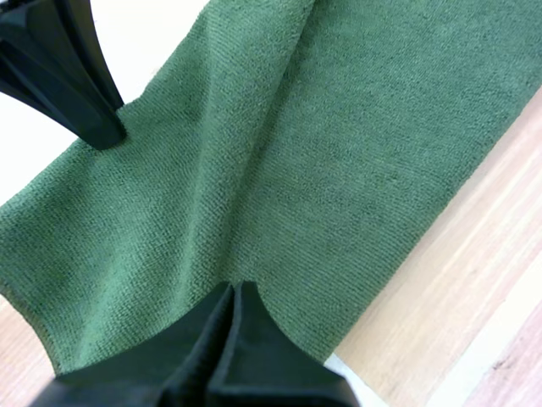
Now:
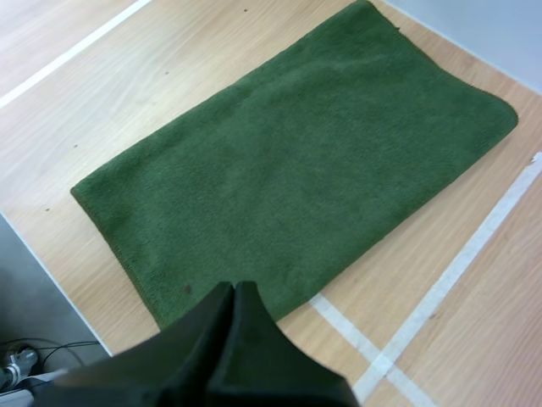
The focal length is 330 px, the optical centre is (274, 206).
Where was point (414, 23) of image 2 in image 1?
out of view
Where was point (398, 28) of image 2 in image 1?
out of view
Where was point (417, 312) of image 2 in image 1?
[469, 357]
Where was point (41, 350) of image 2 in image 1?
hidden
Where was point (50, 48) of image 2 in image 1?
out of view
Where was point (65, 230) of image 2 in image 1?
out of view
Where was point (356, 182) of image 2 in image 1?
[359, 147]
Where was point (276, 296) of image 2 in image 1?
hidden
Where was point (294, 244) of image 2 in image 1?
[261, 253]
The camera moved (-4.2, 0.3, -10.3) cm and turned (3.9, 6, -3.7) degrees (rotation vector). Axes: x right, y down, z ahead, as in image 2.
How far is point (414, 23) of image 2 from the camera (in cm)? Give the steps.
Match in image 1: out of view, so can't triangulate
Estimated depth ≈ 36.1 cm
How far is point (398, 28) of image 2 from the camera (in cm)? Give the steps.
Match in image 1: out of view, so can't triangulate
Estimated depth ≈ 35.9 cm
